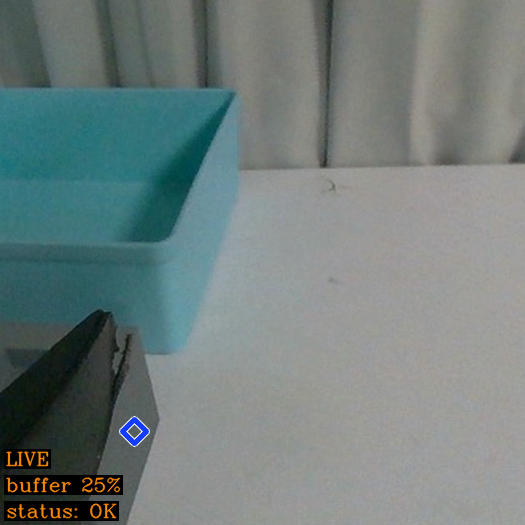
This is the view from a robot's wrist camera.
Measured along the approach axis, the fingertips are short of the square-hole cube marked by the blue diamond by 160 mm.
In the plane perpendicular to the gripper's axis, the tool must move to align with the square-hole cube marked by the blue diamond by 99 mm left and 236 mm down.
